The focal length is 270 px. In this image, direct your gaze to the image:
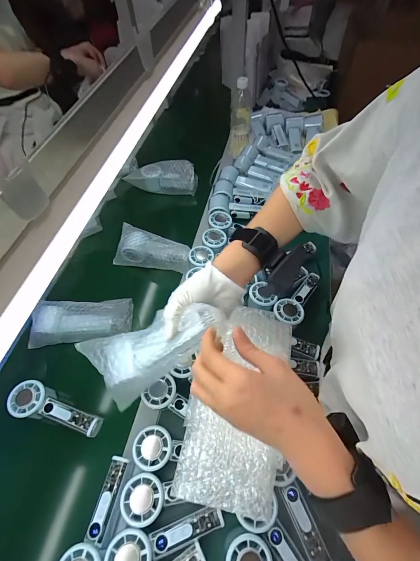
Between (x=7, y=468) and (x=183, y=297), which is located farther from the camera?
(x=7, y=468)

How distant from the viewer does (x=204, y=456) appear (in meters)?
0.367

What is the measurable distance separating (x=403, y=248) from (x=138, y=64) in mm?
292

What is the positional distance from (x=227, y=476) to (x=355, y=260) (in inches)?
12.32

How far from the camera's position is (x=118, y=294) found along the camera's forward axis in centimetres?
79.7

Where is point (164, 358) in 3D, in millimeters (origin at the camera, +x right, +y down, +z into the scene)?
(-51, 88, 307)

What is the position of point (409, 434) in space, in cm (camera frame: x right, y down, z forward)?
(10.9, 8.4, 14.8)

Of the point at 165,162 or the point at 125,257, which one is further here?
the point at 165,162

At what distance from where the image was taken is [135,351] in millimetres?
320

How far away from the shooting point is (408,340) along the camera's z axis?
0.537 ft

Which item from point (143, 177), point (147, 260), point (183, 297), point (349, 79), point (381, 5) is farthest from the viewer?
point (349, 79)

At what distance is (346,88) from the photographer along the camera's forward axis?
1.412 metres

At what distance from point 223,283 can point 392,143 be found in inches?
8.06

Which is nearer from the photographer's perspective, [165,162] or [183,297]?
[183,297]

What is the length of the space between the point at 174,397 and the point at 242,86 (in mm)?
793

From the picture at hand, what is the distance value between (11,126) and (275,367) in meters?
1.115

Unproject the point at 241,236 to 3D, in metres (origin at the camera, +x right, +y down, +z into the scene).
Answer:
(0.040, -0.057, 0.348)

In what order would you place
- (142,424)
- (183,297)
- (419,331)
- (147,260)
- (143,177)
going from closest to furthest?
1. (419,331)
2. (183,297)
3. (142,424)
4. (147,260)
5. (143,177)

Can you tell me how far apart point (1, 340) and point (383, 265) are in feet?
0.813

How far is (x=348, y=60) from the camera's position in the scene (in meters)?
1.300

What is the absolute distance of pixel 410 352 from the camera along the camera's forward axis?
0.161 meters

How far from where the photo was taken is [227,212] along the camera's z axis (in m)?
0.690

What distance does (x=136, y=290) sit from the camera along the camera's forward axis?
810mm
